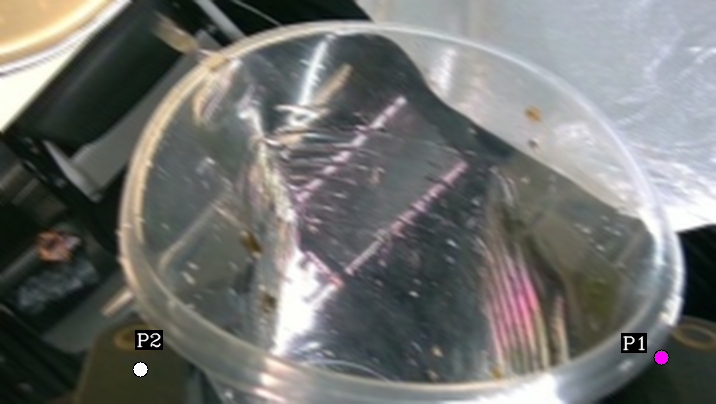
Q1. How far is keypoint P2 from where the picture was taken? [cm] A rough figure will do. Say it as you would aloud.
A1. seven centimetres

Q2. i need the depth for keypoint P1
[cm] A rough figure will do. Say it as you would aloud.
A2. seven centimetres

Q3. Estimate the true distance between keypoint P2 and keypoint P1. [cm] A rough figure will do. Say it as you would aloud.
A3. six centimetres

